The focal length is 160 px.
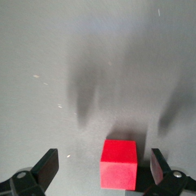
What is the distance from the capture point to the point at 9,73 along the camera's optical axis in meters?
0.183

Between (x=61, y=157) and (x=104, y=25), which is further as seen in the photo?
(x=61, y=157)

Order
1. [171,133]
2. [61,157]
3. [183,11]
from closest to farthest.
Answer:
[183,11], [171,133], [61,157]

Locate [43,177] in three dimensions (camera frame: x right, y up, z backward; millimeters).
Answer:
(-42, -61, -123)

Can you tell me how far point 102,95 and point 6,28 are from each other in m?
0.119

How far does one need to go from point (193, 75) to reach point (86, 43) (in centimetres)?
10.7

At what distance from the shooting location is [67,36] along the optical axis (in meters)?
0.157

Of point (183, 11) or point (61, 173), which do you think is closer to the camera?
point (183, 11)

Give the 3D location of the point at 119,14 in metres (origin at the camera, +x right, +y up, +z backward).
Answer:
(0.019, 0.075, -0.141)

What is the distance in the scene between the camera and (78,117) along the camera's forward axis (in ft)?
0.596

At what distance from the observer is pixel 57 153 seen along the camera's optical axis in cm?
15.2

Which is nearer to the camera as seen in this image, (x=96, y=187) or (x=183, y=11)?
(x=183, y=11)

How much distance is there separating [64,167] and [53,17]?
17.4 cm

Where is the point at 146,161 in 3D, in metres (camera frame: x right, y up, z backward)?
(0.057, -0.076, -0.182)

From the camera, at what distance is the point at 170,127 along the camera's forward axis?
0.163m

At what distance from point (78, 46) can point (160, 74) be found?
0.279ft

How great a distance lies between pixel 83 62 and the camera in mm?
162

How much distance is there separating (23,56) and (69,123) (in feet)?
0.288

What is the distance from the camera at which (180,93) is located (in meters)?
0.150

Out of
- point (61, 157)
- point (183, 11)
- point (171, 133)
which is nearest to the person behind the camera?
point (183, 11)

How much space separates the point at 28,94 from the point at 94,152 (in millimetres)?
103

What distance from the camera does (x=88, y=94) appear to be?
171 mm

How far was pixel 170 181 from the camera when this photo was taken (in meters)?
0.094
